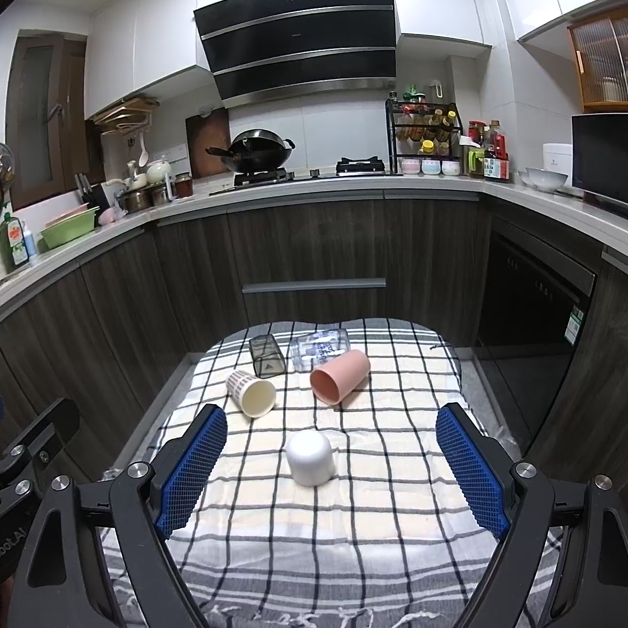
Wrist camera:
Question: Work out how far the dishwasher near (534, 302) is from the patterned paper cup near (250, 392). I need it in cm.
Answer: Estimated: 75.3 centimeters.

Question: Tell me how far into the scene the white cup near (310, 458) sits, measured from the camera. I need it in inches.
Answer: 14.8 inches, roughly.

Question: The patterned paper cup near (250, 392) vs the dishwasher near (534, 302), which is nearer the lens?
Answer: That would be the patterned paper cup.

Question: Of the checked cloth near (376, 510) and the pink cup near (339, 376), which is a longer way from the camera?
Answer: The pink cup, I'd say.

